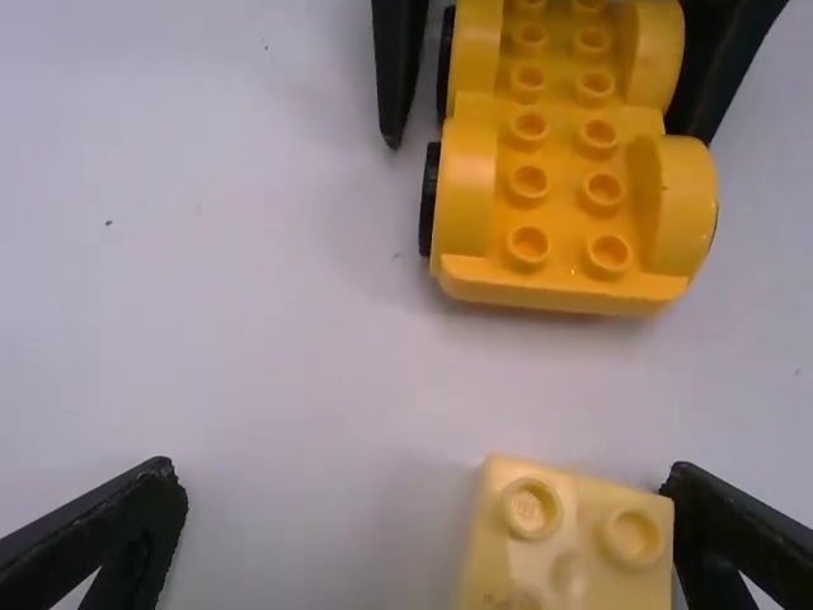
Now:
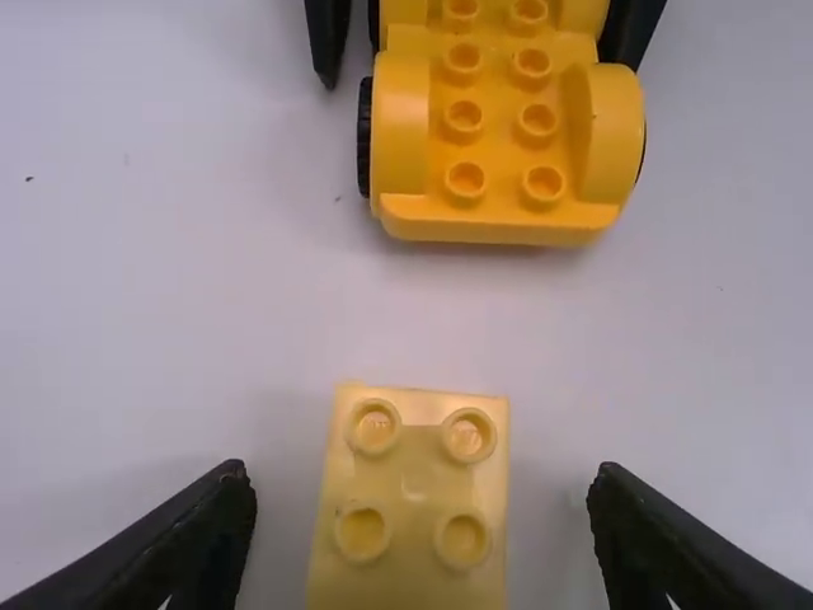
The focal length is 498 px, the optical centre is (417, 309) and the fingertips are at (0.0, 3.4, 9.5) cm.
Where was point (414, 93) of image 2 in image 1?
[481, 158]
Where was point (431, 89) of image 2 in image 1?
[497, 155]
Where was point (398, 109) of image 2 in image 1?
[464, 173]
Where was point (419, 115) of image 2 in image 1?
[485, 179]
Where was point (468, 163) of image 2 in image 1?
[531, 227]
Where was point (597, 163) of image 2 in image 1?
[666, 235]
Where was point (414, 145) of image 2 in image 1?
[478, 208]
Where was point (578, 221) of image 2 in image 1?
[645, 292]
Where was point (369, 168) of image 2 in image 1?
[431, 228]
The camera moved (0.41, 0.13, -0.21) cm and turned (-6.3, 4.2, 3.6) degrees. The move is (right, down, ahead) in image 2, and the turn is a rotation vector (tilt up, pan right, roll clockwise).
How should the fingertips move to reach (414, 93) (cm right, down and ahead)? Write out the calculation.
Match in image 1: (481, 158)
Lens distortion: small
With the camera's turn undone = (481, 158) rotated by (6.3, -4.2, -3.6) degrees = (434, 94)
Shift in x = 434 - 414 = 20 px
Pixels from centre = 434 - 417 = 17 px
Depth = (focal length · move right - pixels from centre · move ahead) / shift = (498 · 0.41 - 17 · (-0.21)) / 20 = (204.18 - (-3.57)) / 20 = 207.75 / 20 = 10.4 cm
Right of the camera = (x - centre x) · depth / focal length = (414 - 417) · 10.4 / 498 = -0.1 cm
Down from the camera = (y - centre y) · depth / focal length = (93 - 309) · 10.4 / 498 = -4.5 cm
Offset = (right, down, depth) - fingertips = (-0.1, -4.5, 10.4) - (0.0, 3.4, 9.5) = (-0.1, -7.9, 0.9) cm
If I closed now, would that point be between the fingertips? no
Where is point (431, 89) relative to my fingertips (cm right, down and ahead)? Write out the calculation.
Match in image 1: (497, 155)
Lens distortion: small
With the camera's turn undone = (497, 155) rotated by (6.3, -4.2, -3.6) degrees = (451, 90)
Shift in x = 451 - 431 = 20 px
Pixels from centre = 451 - 417 = 34 px
Depth = (focal length · move right - pixels from centre · move ahead) / shift = (498 · 0.41 - 34 · (-0.21)) / 20 = (204.18 - (-7.14)) / 20 = 211.32 / 20 = 10.6 cm
Right of the camera = (x - centre x) · depth / focal length = (431 - 417) · 10.6 / 498 = 0.3 cm
Down from the camera = (y - centre y) · depth / focal length = (89 - 309) · 10.6 / 498 = -4.7 cm
Offset = (right, down, depth) - fingertips = (0.3, -4.7, 10.6) - (0.0, 3.4, 9.5) = (0.3, -8.1, 1.1) cm
If I closed now, would that point be between the fingertips? no
